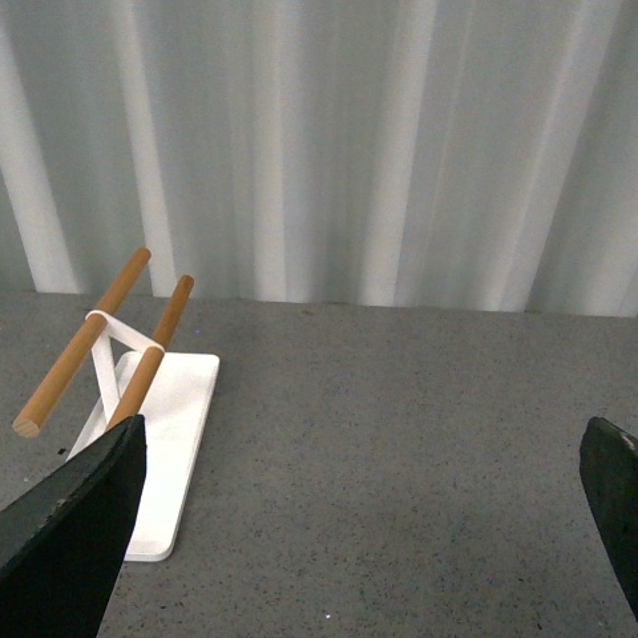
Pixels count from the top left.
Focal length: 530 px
How far ahead along the tool axis is the tray at column 160, row 452 from the TCP? 260 mm.
Which way, and how far, should the hand shift sideways to be centered on the tray at column 160, row 452? Left by 137 mm.
vertical offset, wrist-cam image, gripper line to the tray at column 160, row 452 Down by 249 mm.
